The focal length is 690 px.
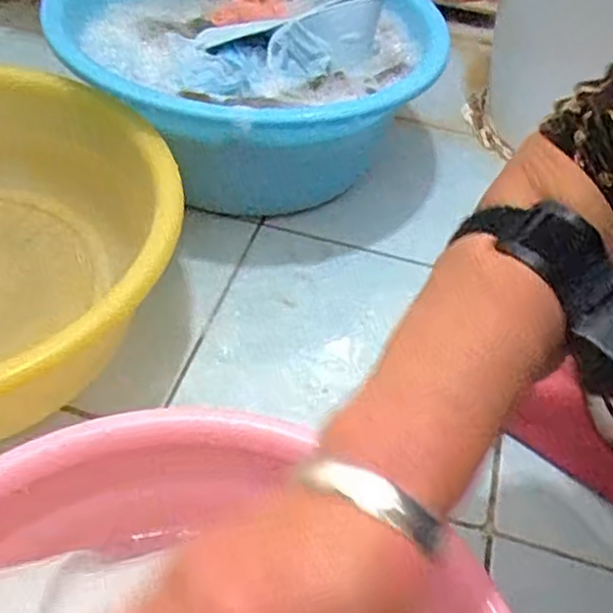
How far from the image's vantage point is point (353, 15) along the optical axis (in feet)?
2.52

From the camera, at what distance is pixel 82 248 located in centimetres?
69.9

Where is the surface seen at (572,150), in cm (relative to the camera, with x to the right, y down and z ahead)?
(12.2, -7.2, 31.2)

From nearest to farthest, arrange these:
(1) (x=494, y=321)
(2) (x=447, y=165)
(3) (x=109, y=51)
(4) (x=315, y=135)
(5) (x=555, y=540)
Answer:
(1) (x=494, y=321) < (5) (x=555, y=540) < (4) (x=315, y=135) < (3) (x=109, y=51) < (2) (x=447, y=165)

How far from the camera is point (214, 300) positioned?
2.347 ft

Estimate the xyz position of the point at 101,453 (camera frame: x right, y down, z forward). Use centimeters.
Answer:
(-13.5, 9.7, 46.4)

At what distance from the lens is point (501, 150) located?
3.115 feet

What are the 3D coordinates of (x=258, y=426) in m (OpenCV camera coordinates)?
(-0.033, 0.081, 0.473)

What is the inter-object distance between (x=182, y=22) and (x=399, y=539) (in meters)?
0.75

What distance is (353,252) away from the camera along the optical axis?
30.82 inches

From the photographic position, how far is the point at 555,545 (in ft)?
1.93

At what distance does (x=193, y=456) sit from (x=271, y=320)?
10.02 inches

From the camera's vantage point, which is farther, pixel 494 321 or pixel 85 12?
pixel 85 12

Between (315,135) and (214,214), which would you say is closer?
(315,135)

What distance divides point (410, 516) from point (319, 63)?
24.65 inches

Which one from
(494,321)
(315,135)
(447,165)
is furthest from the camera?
(447,165)

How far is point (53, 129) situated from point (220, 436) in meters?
0.46

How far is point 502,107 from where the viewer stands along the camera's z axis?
3.060 ft

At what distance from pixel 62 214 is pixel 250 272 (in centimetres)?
20.3

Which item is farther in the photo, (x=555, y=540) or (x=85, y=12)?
(x=85, y=12)

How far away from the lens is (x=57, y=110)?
2.432ft

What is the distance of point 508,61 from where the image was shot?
899mm

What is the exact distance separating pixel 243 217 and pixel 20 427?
1.100 feet
